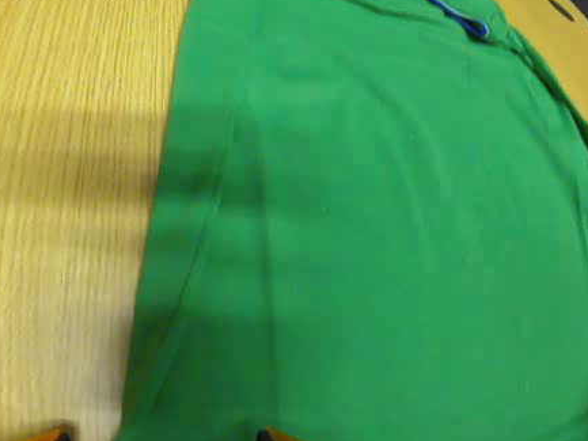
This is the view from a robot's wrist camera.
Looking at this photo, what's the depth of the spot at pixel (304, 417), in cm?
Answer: 14.6 cm
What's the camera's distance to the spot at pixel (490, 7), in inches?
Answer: 13.5 in
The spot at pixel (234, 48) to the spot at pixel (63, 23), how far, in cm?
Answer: 9.2 cm
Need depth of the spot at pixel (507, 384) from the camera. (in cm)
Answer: 18.5 cm
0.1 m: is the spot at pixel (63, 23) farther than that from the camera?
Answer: Yes
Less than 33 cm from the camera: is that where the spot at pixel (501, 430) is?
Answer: Yes
